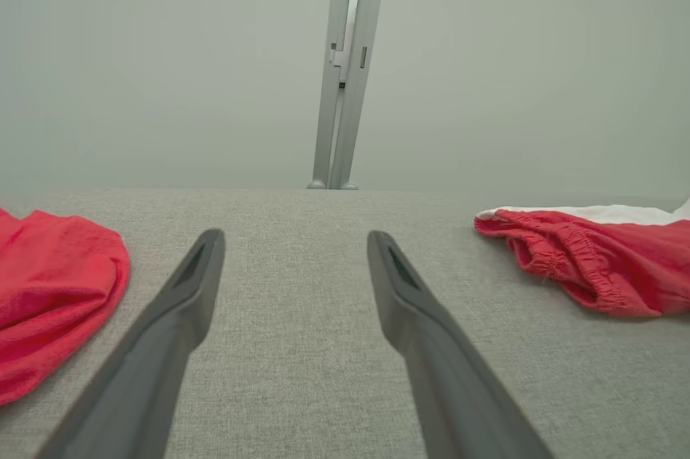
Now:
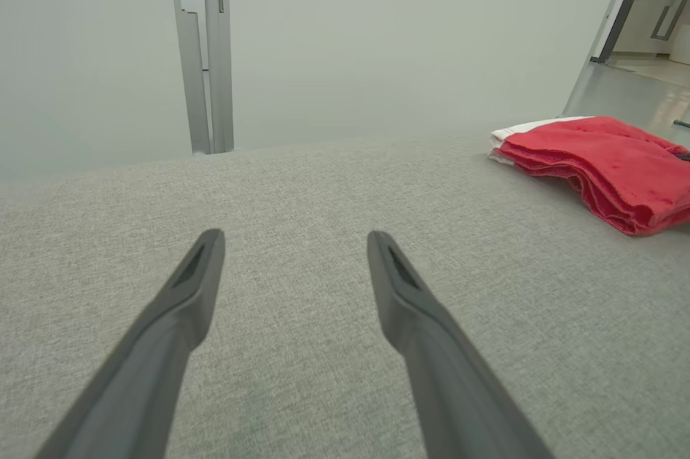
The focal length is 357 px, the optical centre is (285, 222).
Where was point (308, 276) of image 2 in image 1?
hidden
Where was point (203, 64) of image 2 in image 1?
[337, 111]
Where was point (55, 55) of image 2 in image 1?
[224, 94]
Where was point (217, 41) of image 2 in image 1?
[353, 92]
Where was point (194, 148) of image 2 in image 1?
[315, 179]
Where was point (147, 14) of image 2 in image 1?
[300, 67]
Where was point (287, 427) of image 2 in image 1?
[408, 408]
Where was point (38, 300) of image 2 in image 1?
[236, 286]
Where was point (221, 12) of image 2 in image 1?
[361, 67]
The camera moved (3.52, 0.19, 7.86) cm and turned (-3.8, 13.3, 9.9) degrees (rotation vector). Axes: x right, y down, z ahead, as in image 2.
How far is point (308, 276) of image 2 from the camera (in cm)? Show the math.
Same point in image 1: hidden, so can't triangulate
Estimated depth ≈ 19.9 cm
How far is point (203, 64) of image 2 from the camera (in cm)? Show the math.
Same point in image 1: (337, 111)
Lens distortion: small
Corrected for the turn = (337, 111) rotated by (3.8, -13.3, -9.9) degrees = (232, 84)
Parallax in x = 232 - 203 = 29 px
Pixels from centre = 232 - 285 = -53 px
Depth = (focal length · move right - pixels from centre · move ahead) / parallax = (357 · 3.52 - (-53) · 7.86) / 29 = (1256.64 - (-416.58)) / 29 = 1673.22 / 29 = 57.7 cm
